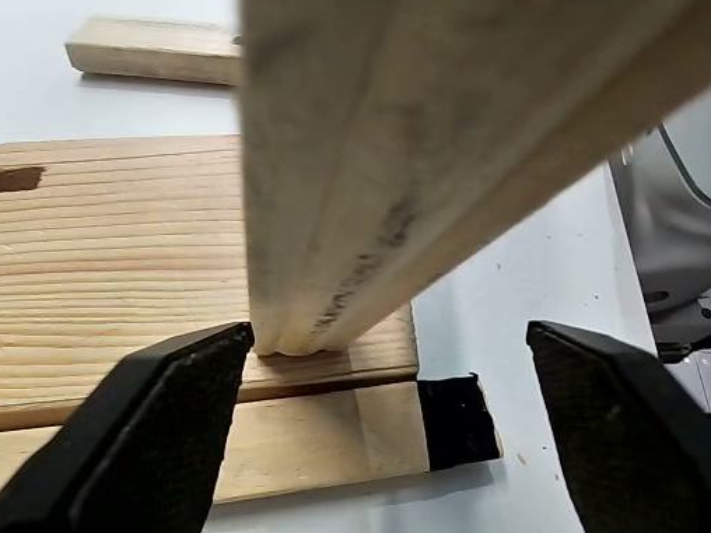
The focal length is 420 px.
<question>Point x=374, y=72 is how far from the camera?</question>
<answer>About 4.7 cm</answer>
<question>Between point x=200, y=469 and point x=493, y=521, which is nearer the lens?</question>
<answer>Point x=200, y=469</answer>
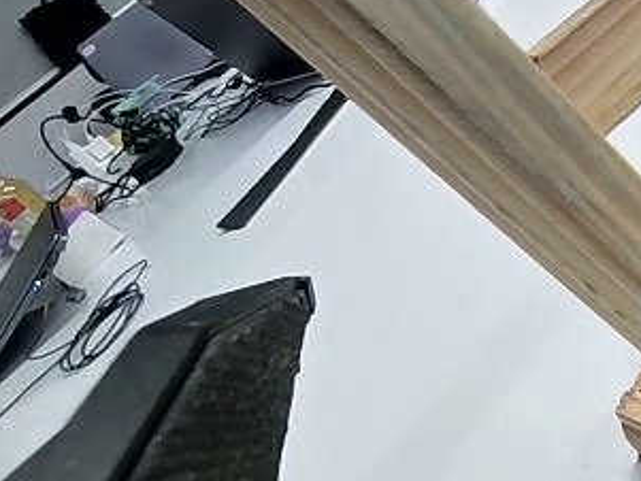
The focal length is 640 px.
<question>Point x=258, y=465 is how far from the camera?</question>
<answer>About 8.5 cm</answer>
<question>Between point x=145, y=201 and point x=401, y=460, which is nearer the lens?</question>
<answer>Point x=401, y=460</answer>
